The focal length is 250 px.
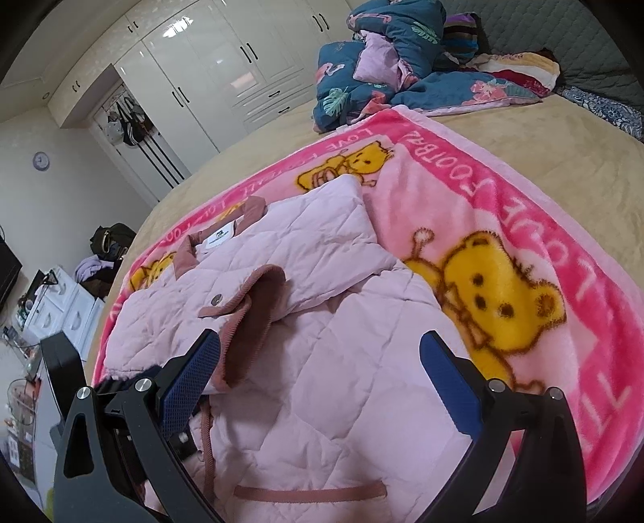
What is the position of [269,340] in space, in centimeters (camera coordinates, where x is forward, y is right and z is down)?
(25.0, -5.4, 8.1)

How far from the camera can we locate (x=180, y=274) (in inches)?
17.20

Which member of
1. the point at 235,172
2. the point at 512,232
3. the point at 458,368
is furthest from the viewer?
the point at 235,172

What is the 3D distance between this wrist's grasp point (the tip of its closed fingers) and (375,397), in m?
0.086

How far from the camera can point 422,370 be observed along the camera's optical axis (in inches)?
6.33

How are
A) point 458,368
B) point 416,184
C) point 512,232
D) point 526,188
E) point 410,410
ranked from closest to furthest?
point 458,368 < point 410,410 < point 512,232 < point 526,188 < point 416,184

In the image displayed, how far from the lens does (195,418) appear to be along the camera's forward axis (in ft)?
0.727

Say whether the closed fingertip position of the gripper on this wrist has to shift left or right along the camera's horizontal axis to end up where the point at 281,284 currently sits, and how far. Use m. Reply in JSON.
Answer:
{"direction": "left", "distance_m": 0.041}

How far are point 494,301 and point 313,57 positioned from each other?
9.036 feet

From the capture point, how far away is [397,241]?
0.295m

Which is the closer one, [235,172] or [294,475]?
[294,475]

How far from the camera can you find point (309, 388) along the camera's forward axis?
19.8cm

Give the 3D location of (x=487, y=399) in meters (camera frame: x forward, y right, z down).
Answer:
(0.057, 0.054, 0.044)

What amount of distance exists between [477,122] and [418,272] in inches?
18.93

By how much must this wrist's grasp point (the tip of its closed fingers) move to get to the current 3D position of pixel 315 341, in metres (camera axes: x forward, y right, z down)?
(0.100, -0.005, 0.038)

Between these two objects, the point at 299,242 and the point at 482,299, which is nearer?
the point at 482,299

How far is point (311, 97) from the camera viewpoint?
2.189 meters

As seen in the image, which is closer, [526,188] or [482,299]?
[482,299]

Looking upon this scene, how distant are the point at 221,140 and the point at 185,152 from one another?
1.351ft

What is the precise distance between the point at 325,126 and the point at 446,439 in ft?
2.729

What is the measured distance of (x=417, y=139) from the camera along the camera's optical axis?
0.441m

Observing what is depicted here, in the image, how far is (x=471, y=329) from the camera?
18.8 centimetres

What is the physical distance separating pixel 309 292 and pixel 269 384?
102mm

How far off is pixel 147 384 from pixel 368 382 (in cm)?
15.9

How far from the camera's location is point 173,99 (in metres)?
1.751

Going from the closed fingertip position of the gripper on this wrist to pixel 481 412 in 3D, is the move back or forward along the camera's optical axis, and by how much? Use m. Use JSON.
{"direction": "back", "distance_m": 0.075}

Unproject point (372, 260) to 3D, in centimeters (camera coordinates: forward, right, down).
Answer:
(25.5, 5.4, -0.4)
